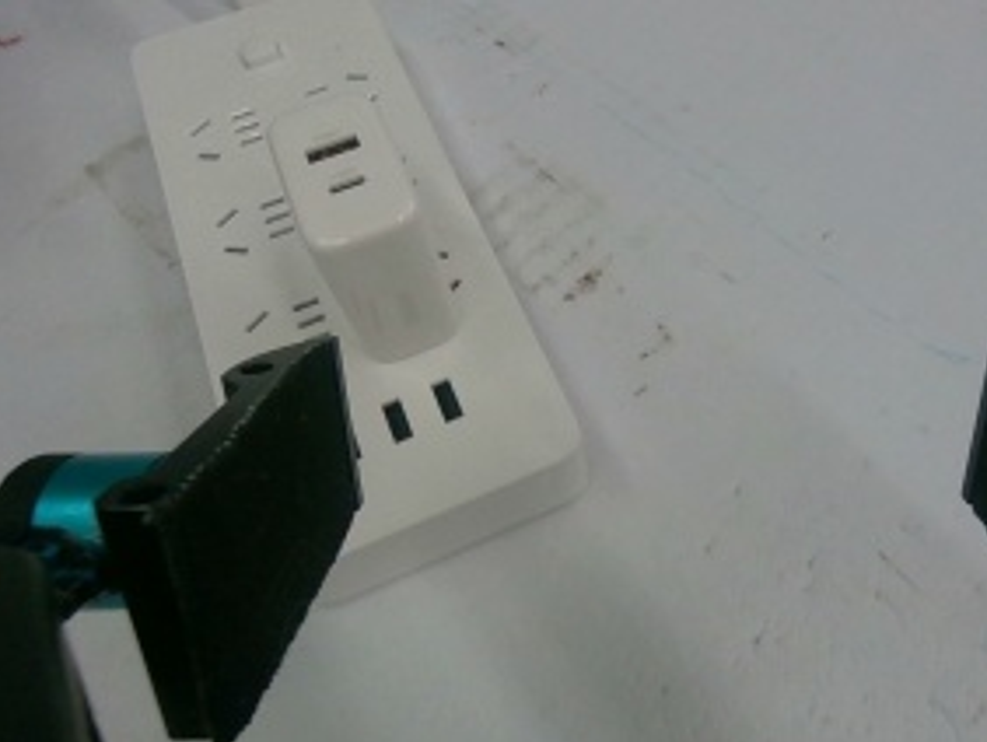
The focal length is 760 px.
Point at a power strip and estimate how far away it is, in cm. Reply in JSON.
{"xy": [330, 236], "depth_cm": 17.0}
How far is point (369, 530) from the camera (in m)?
0.19
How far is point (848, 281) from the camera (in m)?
0.25
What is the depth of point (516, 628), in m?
0.21
